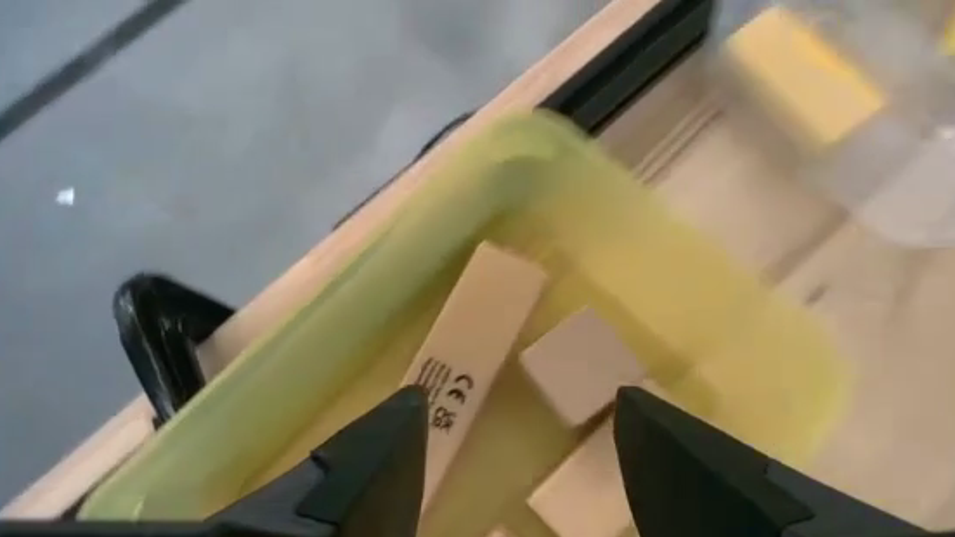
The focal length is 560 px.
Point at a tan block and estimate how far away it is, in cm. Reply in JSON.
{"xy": [578, 362], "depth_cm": 18.4}
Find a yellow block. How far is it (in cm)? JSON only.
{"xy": [817, 94], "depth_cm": 21.1}
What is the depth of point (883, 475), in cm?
19.5
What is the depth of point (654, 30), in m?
0.234
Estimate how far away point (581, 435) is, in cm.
20.2
